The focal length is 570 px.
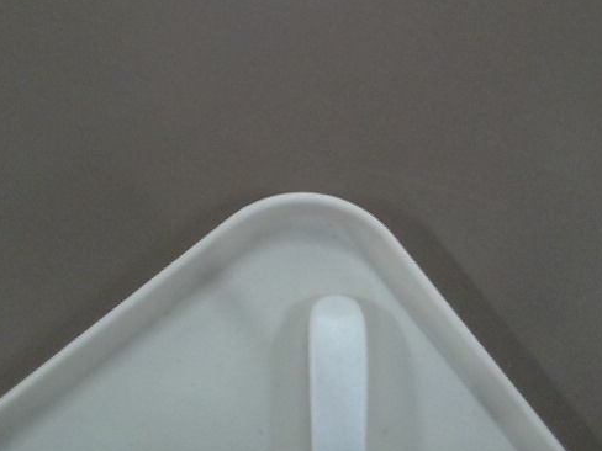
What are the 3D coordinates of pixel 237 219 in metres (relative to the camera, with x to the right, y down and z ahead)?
(-0.020, -0.002, 0.177)

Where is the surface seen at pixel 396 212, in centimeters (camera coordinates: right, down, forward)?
(3.0, -0.4, 18.2)

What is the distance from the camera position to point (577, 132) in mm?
184

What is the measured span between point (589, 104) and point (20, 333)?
7.65 inches

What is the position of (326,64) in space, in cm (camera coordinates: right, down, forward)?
(0.8, -5.1, 18.3)

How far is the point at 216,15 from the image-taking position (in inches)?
7.22

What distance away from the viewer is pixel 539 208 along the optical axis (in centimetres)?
18.3

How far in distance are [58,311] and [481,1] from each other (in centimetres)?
16.6

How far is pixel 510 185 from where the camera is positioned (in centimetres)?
18.3

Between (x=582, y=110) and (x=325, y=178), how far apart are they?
0.284 ft

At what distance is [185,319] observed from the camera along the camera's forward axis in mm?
178

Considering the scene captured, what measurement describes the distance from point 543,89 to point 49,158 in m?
0.158

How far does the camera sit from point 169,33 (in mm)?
183

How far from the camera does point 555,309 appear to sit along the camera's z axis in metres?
0.182

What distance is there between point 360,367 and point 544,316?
2.43 inches

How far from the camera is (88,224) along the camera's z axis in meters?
0.180

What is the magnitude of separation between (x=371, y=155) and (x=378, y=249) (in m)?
0.030

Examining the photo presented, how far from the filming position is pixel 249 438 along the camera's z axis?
17.6cm
